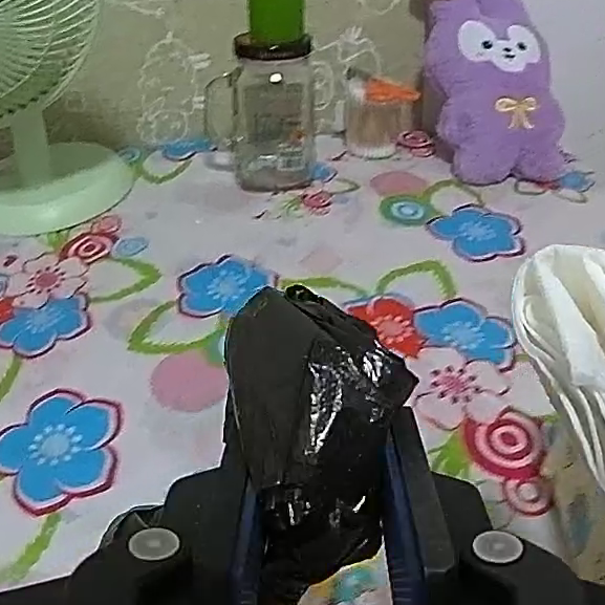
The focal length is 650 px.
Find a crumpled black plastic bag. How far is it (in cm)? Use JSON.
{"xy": [311, 415], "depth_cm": 10.2}
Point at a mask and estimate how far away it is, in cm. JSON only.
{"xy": [584, 363], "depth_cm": 12.9}
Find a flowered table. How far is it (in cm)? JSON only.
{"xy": [60, 342], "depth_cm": 42.4}
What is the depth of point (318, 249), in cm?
52.7
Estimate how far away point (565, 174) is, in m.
0.655
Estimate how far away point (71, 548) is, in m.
0.287
